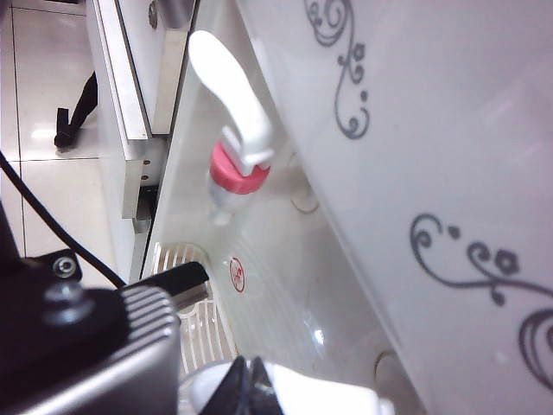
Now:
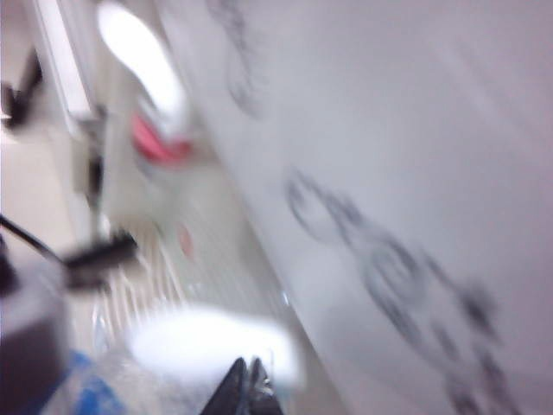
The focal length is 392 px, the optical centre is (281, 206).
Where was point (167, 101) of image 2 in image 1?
[252, 129]
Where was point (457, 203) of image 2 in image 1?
out of view
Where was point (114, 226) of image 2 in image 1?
[162, 252]
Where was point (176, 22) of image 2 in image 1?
[273, 49]
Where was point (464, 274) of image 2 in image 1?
out of view
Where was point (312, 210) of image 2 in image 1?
[442, 253]
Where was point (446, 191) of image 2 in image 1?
out of view
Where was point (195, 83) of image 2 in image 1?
[291, 110]
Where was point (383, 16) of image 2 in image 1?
out of view
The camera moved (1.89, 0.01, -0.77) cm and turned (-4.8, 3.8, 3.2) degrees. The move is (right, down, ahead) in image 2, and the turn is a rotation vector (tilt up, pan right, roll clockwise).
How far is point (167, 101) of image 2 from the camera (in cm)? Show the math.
In image 1: (252, 129)
Lens distortion: small
Without the rotation = (252, 129) rotated by (4.8, -3.8, -3.2) degrees = (220, 96)
Shift in x = 220 - 167 = 53 px
Pixels from centre = 220 - 281 = -61 px
Depth = (focal length * move right - pixels from centre * move ahead) / shift = (392 * 1.89 - (-61) * (-0.77)) / 53 = (740.88 - 46.97) / 53 = 693.91 / 53 = 13.1 cm
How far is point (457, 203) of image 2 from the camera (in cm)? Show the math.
In image 1: out of view, so can't triangulate
Estimated depth ~ 5.7 cm
